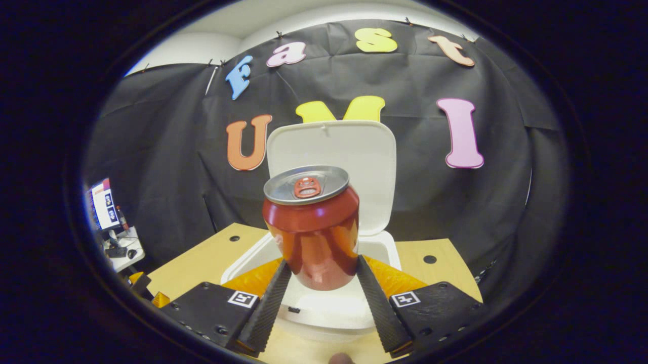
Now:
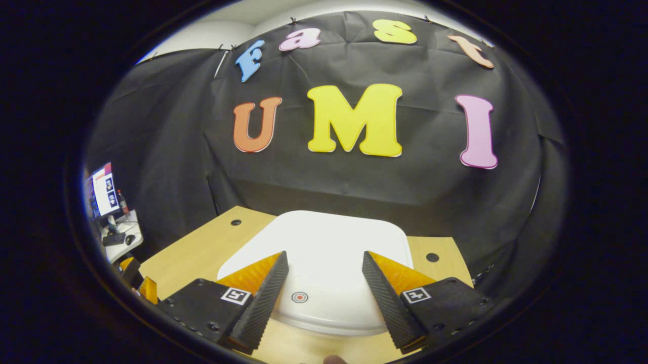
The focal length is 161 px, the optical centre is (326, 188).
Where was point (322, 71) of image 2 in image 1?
[309, 86]
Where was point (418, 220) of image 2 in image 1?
[412, 225]
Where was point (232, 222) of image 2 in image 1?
[230, 238]
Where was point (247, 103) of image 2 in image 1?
[239, 122]
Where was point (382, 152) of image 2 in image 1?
hidden
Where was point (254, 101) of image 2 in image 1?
[246, 119]
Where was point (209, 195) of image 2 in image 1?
[206, 213]
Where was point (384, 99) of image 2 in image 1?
[368, 111]
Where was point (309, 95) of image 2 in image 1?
[297, 111]
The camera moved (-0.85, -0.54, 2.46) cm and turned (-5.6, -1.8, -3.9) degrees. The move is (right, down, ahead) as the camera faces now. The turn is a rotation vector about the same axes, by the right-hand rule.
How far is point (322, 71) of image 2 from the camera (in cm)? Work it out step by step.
In image 1: (309, 86)
Lens distortion: too large to triangulate
Estimated depth ≈ 47.6 cm
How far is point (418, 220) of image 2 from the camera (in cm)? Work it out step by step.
In image 1: (412, 225)
Lens distortion: too large to triangulate
Estimated depth ≈ 53.2 cm
